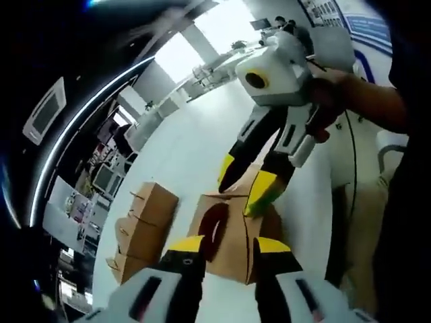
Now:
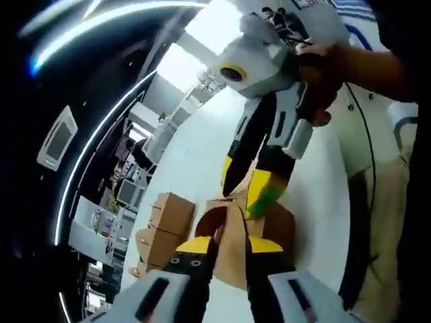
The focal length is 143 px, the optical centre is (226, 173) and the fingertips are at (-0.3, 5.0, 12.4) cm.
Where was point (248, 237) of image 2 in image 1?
[254, 237]
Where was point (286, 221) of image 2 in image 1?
[276, 222]
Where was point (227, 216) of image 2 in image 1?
[227, 213]
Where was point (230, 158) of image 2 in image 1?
[232, 157]
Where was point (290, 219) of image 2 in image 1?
[278, 220]
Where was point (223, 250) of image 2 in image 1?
[217, 246]
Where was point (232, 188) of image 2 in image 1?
[228, 185]
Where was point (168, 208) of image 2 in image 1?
[152, 199]
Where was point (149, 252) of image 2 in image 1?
[129, 243]
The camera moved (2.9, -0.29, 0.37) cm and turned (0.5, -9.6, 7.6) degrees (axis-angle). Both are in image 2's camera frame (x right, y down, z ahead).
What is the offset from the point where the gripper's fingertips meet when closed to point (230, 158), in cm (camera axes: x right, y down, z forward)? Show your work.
In image 1: (232, 157)
Lens distortion: small
Corrected for the turn = (232, 157) rotated by (-0.5, 9.6, -7.6) degrees = (254, 156)
Disparity in x = 254 − 230 = 24 px
Pixels from centre = 254 − 226 = 28 px
Depth = (focal length × move right − pixels from centre × move ahead) / disparity = (143 × 2.9 − 28 × 0.37) / 24 = (414.7 − 10.36) / 24 = 404.34 / 24 = 16.8 cm
Right of the camera = (x − centre x) × depth / focal length = (230 − 226) × 16.8 / 143 = 0.5 cm
Down from the camera = (y − centre y) × depth / focal length = (158 − 173) × 16.8 / 143 = -1.8 cm
From the fingertips = (right, down, depth) − fingertips = (0.5, -1.8, 16.8) − (-0.3, 5.0, 12.4) = (0.8, -6.8, 4.4) cm
Between the fingers? no
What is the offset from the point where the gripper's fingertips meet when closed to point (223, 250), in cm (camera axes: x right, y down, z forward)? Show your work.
In image 1: (217, 246)
Lens distortion: small
Corrected for the turn = (217, 246) rotated by (-0.5, 9.6, -7.6) degrees = (251, 247)
Disparity in x = 251 − 223 = 28 px
Pixels from centre = 251 − 226 = 25 px
Depth = (focal length × move right − pixels from centre × move ahead) / disparity = (143 × 2.9 − 25 × 0.37) / 28 = (414.7 − 9.25) / 28 = 405.45 / 28 = 14.5 cm
Right of the camera ≈ -0.4 cm
Down from the camera ≈ 8.8 cm
From the fingertips = (right, down, depth) − fingertips = (-0.4, 8.8, 14.5) − (-0.3, 5.0, 12.4) = (-0.1, 3.8, 2.1) cm
Between the fingers? no
